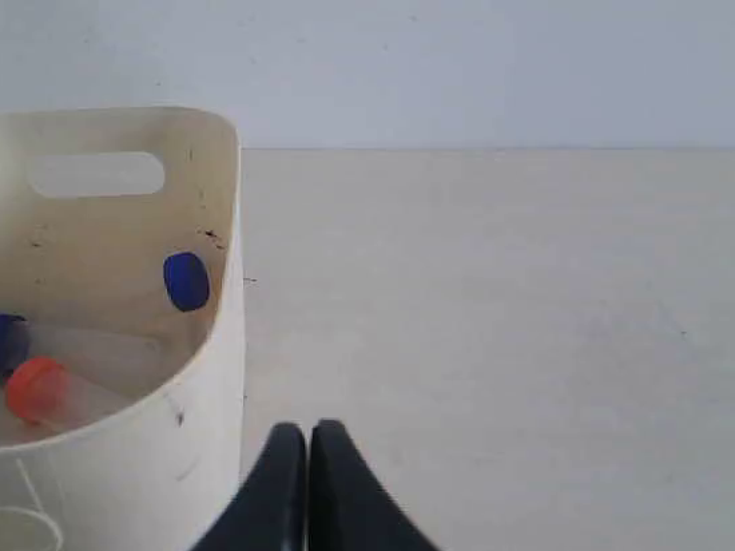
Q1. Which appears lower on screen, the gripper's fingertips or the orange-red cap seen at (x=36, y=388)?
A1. In the image, the gripper's fingertips appear lower than the orange-red cap seen at (x=36, y=388).

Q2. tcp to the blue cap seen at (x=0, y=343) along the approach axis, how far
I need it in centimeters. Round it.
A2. About 26 centimeters, forward only.

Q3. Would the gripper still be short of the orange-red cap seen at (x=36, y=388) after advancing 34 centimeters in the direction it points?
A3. No.

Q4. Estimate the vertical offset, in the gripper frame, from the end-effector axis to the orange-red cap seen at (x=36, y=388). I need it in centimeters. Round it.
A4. It's 10 centimeters down.

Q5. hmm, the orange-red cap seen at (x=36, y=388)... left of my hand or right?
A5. Left, no doubt.

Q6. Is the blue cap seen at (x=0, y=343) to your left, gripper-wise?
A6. Yes.

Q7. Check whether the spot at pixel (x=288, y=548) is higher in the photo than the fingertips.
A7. No.

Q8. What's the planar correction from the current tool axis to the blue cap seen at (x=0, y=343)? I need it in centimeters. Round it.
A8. Move the gripper 18 centimeters left and 9 centimeters down.

